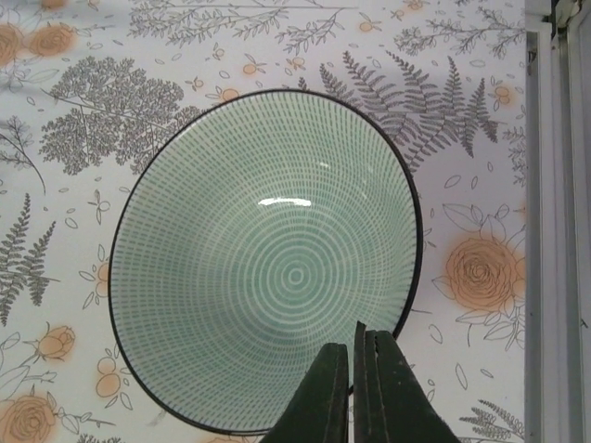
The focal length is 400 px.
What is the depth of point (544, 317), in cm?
23.6
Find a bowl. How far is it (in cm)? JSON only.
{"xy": [266, 243], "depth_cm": 18.2}
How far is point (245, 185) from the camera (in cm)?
17.0
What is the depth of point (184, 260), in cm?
16.4
